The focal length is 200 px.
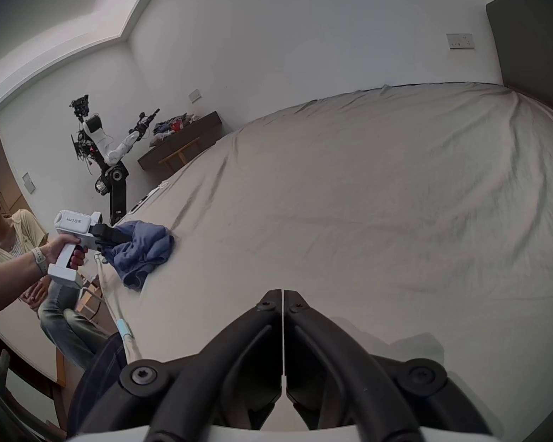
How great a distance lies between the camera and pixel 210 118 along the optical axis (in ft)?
5.377

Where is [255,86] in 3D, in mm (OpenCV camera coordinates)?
(-176, -1040, 1325)

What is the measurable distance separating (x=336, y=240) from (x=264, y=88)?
1.486 metres

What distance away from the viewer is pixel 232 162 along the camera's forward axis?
0.722 meters

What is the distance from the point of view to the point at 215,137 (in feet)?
6.114

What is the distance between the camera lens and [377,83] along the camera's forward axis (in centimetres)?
92.4

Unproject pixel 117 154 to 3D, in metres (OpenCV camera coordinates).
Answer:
(-1.180, -0.468, 1.128)

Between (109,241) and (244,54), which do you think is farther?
(244,54)

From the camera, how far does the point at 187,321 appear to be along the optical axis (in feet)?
0.760

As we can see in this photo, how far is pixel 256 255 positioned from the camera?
28.2 centimetres

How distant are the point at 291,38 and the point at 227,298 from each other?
1469 mm

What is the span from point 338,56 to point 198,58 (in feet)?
4.053

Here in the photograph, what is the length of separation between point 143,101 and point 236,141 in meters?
1.925

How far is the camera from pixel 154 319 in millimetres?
255

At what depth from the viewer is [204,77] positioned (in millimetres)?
1432

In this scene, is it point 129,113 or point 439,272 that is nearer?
point 439,272

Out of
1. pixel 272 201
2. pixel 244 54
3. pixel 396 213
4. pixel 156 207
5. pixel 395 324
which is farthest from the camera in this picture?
pixel 244 54

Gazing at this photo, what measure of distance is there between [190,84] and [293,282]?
6.923ft

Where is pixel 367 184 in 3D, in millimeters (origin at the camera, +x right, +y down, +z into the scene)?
(148, -58, 300)

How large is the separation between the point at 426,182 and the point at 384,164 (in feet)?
0.316

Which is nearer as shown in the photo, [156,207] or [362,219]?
[362,219]

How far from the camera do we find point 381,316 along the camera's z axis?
150mm

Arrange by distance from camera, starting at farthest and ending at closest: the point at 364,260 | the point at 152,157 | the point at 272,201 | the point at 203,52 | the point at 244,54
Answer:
the point at 152,157
the point at 203,52
the point at 244,54
the point at 272,201
the point at 364,260
